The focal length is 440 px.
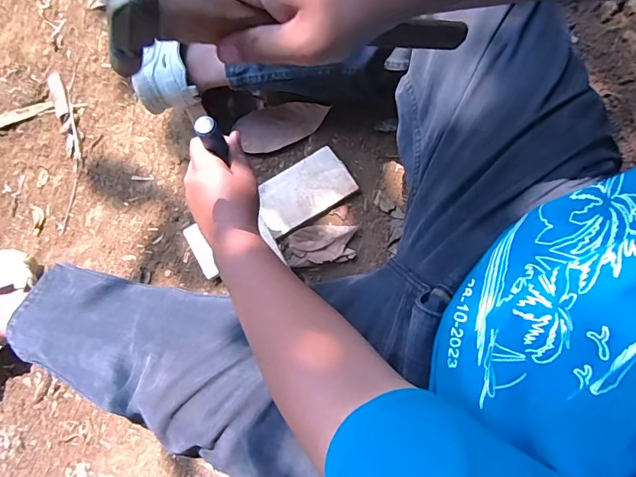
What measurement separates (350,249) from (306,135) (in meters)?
0.20

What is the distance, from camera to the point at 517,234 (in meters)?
0.34

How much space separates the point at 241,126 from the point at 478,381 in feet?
1.75

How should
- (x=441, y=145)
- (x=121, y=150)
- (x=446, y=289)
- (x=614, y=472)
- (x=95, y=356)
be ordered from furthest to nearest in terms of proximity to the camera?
(x=121, y=150)
(x=95, y=356)
(x=441, y=145)
(x=446, y=289)
(x=614, y=472)

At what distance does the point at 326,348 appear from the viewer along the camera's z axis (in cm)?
30.7

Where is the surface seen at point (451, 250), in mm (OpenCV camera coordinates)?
(132, 12, 448)

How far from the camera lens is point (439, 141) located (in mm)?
502

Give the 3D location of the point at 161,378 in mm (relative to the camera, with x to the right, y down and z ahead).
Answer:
(-185, 165, 510)

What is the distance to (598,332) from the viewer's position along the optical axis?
24.9 centimetres

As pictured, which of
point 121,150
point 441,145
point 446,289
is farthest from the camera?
point 121,150

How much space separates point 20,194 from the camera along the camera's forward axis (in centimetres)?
82.1

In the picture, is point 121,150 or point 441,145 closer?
point 441,145

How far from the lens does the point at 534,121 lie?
461mm

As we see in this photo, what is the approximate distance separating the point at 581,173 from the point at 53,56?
0.90 metres

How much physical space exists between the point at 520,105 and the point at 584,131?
6.7 centimetres

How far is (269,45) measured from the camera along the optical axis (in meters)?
0.29

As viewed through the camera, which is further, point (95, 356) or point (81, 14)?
point (81, 14)

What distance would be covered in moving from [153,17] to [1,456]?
966mm

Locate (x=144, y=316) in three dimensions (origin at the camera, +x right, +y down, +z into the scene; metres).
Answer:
(-0.240, 0.108, 0.596)

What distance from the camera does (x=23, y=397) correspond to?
768 mm

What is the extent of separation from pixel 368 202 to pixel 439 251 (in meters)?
0.25

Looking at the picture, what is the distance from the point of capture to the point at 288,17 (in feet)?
0.94
